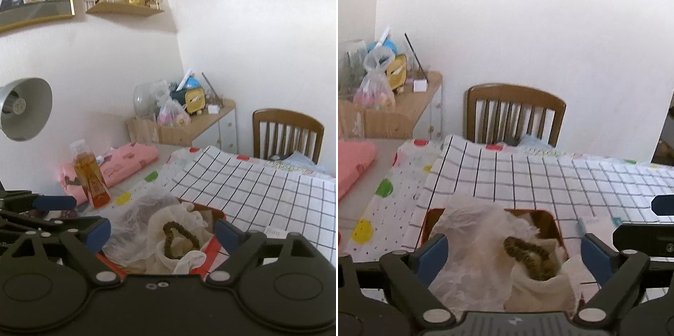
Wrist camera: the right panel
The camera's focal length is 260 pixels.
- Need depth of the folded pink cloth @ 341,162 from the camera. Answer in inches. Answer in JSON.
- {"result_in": 19.6}
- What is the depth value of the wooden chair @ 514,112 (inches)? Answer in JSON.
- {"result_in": 49.3}
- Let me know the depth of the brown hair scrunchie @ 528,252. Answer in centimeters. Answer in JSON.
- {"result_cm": 30.5}
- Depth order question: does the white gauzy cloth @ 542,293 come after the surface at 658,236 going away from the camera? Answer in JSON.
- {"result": true}
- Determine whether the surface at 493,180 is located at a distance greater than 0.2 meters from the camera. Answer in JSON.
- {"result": true}
